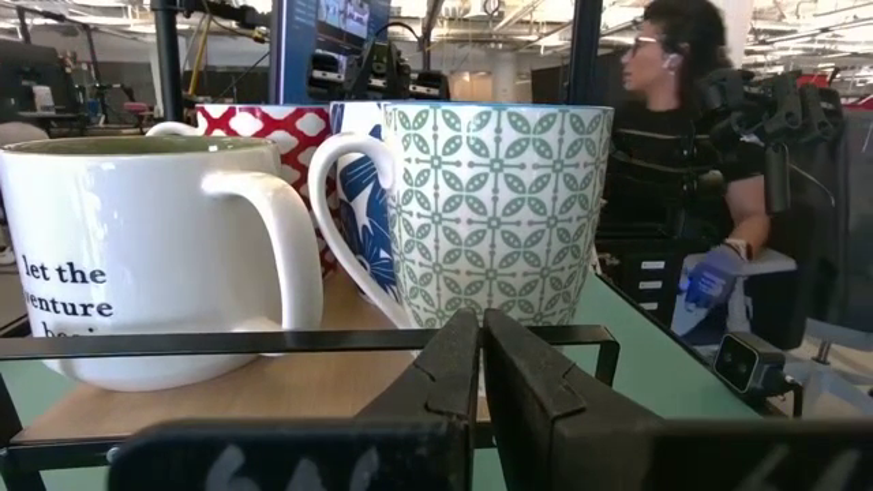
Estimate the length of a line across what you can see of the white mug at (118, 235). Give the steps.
Physical size ≈ 10.3 cm
Opposite edges: (13, 238), (313, 230)
Size in the image = √((313 - 13)² + (238 - 230)²) = 300 px
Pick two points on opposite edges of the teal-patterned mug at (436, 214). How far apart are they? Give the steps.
Physical size ≈ 9.9 cm
Opposite edges: (314, 211), (596, 220)
Size in the image = √((596 - 314)² + (220 - 211)²) = 282 px
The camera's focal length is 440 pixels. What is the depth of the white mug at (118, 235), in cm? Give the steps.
Depth = focal length · physical size / size in the image = 440 · 10.3 / 300 = 15.1 cm
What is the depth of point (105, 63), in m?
3.88
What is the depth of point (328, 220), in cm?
15.3
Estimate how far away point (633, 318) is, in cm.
54.0
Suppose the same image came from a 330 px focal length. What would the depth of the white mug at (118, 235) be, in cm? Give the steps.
Depth = focal length · physical size / size in the image = 330 · 10.3 / 300 = 11.3 cm
